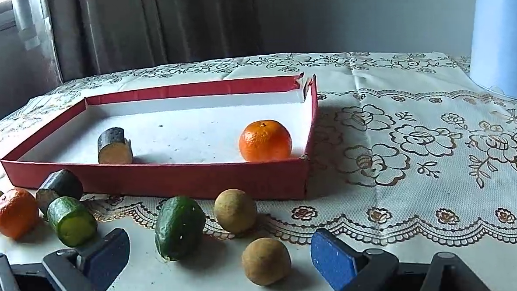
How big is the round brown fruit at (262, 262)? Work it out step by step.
Actual size ~ 2.6 cm
Edges: (243, 272), (287, 250)
Size in the image = sqrt((287 - 243)**2 + (272 - 250)**2) = 49 px
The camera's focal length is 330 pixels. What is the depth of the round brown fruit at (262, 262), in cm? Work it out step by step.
Depth = focal length * actual size / size in the image = 330 * 2.6 / 49 = 17.5 cm
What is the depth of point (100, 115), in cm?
46.1
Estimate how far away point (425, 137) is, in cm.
27.7
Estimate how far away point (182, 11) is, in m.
1.030
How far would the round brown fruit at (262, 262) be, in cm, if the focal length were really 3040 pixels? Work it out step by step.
Depth = focal length * actual size / size in the image = 3040 * 2.6 / 49 = 161.3 cm
